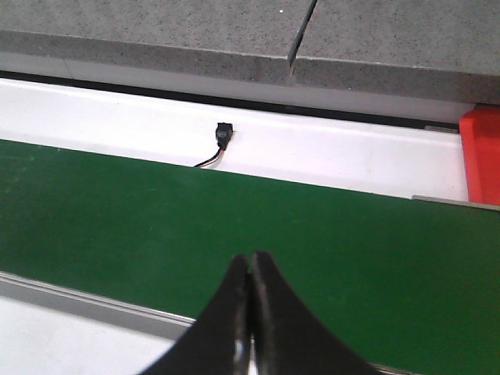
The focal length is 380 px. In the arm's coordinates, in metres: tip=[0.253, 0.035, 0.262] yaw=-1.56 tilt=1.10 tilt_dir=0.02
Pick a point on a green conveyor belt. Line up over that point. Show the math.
Green conveyor belt: pixel (398, 273)
Spot straight below the gripper: below the image
Offset right in the image: about 0.107 m
Offset up in the image: about 0.095 m
Image right, in the arm's axes = (cos(yaw), sin(yaw)) = (cos(-1.56), sin(-1.56)) = (0.011, -1.000)
Image up, in the arm's axes = (-sin(yaw), cos(yaw)) = (1.000, 0.011)
Move = offset right * image right + offset up * image up = 0.107 * (0.011, -1.000) + 0.095 * (1.000, 0.011) = (0.096, -0.106) m
Target = tip + move = (0.253, 0.035) + (0.096, -0.106) = (0.349, -0.071) m
Distance to move = sqrt(0.096^2 + (-0.106)^2) = 0.143 m
Lined up before the move (within 0.02 m)? 0.143 >= 0.02, so no
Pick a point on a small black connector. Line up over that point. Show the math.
Small black connector: pixel (224, 129)
Spot straight below the gripper: below the image
Offset right in the image: about -0.042 m
Offset up in the image: about 0.335 m
Image right, in the arm's axes = (cos(yaw), sin(yaw)) = (cos(-1.56), sin(-1.56)) = (0.011, -1.000)
Image up, in the arm's axes = (-sin(yaw), cos(yaw)) = (1.000, 0.011)
Move = offset right * image right + offset up * image up = -0.042 * (0.011, -1.000) + 0.335 * (1.000, 0.011) = (0.335, 0.046) m
Target = tip + move = (0.253, 0.035) + (0.335, 0.046) = (0.588, 0.081) m
Distance to move = sqrt(0.335^2 + 0.046^2) = 0.338 m
Lined up before the move (within 0.02 m)? 0.338 >= 0.02, so no
